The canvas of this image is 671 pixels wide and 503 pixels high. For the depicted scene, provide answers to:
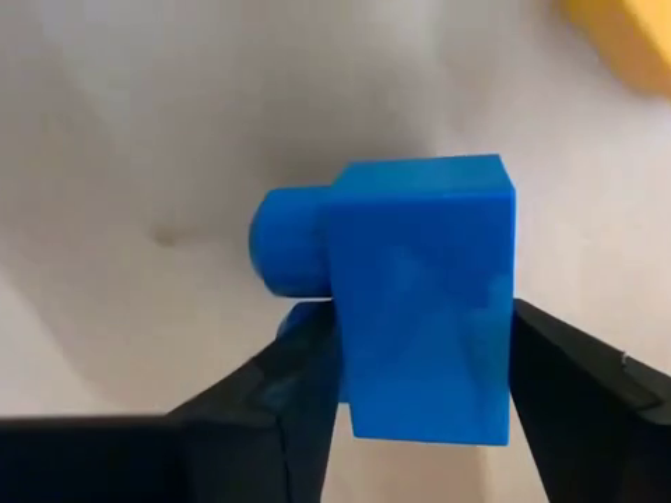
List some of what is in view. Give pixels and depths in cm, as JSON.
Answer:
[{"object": "small blue brick", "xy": [420, 292], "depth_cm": 9.0}]

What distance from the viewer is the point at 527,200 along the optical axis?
14.6cm

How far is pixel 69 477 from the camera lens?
0.04 metres

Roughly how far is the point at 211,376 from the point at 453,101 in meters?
0.13

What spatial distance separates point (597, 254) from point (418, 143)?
3.26 inches

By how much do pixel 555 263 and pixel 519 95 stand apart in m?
0.06

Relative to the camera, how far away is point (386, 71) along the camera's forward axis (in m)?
0.12

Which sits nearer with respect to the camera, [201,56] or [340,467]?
[201,56]

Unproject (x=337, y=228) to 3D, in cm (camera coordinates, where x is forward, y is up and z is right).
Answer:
(8.8, 0.4, 0.1)

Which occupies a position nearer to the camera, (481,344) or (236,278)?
(481,344)

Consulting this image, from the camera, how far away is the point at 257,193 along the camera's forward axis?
0.454 ft

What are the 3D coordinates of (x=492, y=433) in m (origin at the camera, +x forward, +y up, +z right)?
(0.100, -0.042, 0.036)

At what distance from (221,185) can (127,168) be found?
0.083 ft

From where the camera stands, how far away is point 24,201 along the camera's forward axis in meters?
0.14

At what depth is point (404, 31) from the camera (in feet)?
0.39

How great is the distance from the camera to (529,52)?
0.12 metres

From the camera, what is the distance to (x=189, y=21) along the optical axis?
0.377 ft

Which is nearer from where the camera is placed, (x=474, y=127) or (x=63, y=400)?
(x=474, y=127)
